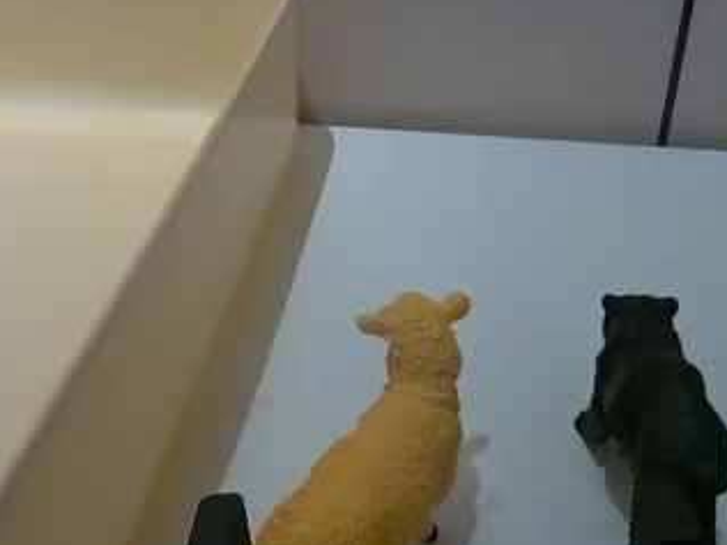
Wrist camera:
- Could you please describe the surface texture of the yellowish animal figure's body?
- Its body has a bumpy, woolly-looking texture.
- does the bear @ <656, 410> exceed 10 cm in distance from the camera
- yes
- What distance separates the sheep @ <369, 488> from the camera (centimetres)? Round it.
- 20 cm
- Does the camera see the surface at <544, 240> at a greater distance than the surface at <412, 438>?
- yes
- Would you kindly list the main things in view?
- Two toy animals, white surface, cream-coloured bin or tray, gripper tips
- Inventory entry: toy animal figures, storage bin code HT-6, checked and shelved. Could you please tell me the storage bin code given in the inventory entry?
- The storage bin code is HT-6.
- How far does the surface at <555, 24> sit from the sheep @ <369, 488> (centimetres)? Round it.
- 26 cm
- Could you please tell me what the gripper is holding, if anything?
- Nothing appears to be held
